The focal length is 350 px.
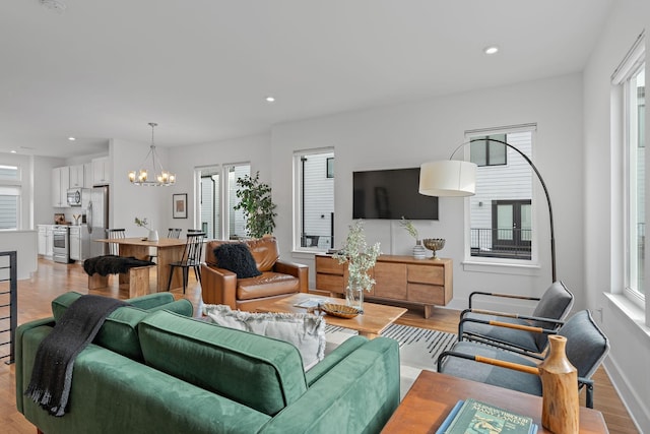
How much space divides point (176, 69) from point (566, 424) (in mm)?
4182

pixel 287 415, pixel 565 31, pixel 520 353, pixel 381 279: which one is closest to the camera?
pixel 287 415

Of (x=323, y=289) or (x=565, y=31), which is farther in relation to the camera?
(x=323, y=289)

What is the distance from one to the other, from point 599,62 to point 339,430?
12.3 feet

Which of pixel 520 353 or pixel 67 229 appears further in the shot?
pixel 67 229

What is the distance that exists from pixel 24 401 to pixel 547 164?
487 centimetres

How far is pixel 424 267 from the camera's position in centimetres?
420

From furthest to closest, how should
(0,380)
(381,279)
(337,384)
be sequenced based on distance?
(381,279) > (0,380) > (337,384)

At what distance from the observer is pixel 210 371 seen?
45.4 inches

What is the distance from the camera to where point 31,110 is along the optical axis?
5.15 metres

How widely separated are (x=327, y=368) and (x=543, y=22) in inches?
126

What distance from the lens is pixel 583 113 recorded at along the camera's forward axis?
381cm

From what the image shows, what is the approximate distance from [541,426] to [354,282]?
1931 mm

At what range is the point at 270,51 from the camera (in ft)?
11.1

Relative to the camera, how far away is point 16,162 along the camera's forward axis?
29.2 feet

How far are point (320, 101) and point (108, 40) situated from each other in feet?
8.30

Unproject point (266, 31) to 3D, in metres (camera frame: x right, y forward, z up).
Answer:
(-0.50, 3.00, 1.58)

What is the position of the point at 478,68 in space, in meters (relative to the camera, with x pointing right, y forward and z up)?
(1.64, 3.76, 1.58)

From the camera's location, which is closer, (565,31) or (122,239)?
(565,31)

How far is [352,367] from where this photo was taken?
1.29m

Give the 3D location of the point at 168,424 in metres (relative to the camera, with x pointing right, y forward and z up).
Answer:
(-0.48, 1.08, -0.63)

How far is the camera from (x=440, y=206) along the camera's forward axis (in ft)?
15.1

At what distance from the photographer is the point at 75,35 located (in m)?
3.03
